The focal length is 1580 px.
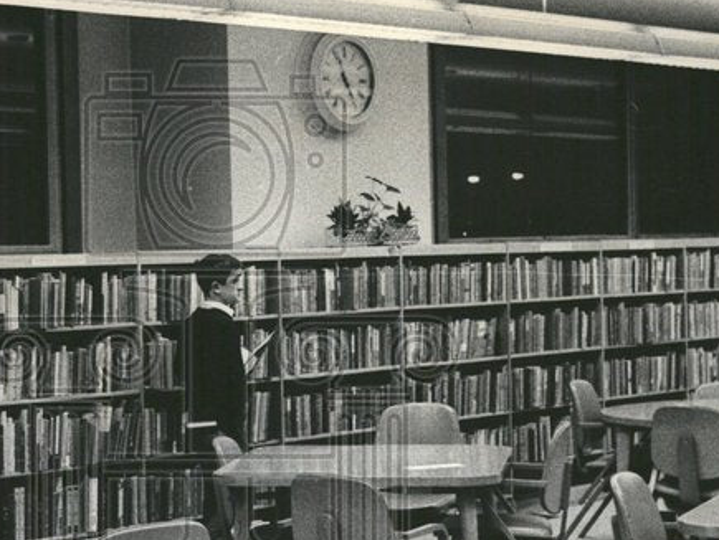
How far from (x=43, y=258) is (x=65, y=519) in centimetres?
143

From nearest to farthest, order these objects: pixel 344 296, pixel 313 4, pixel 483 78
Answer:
pixel 313 4 → pixel 344 296 → pixel 483 78

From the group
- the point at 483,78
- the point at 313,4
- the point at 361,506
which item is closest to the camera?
the point at 361,506

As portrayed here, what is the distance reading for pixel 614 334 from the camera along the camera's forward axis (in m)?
12.0

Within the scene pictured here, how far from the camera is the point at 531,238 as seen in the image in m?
12.0

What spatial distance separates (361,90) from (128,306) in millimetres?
2408

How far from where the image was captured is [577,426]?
31.5ft

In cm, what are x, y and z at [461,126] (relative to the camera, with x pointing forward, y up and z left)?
(1133, 101, -71)

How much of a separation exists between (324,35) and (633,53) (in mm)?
1918

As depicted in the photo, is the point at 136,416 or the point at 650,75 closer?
the point at 136,416

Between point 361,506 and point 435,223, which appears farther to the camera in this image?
point 435,223

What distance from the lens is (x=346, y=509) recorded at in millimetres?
5841

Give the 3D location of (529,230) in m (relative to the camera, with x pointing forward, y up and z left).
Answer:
(12.01, 0.29, -1.26)

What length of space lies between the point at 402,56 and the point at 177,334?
2857 millimetres

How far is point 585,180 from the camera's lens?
12659mm

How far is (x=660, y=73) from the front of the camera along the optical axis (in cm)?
1346

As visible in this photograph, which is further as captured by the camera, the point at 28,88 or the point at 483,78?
the point at 483,78

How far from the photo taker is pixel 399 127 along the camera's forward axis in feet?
34.7

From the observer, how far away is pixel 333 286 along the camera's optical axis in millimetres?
9479

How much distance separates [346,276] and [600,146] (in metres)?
3.91

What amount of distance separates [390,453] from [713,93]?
7745mm

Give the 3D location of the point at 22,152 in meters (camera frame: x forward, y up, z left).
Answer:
(9.04, 0.68, 1.94)

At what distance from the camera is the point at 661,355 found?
41.3 ft
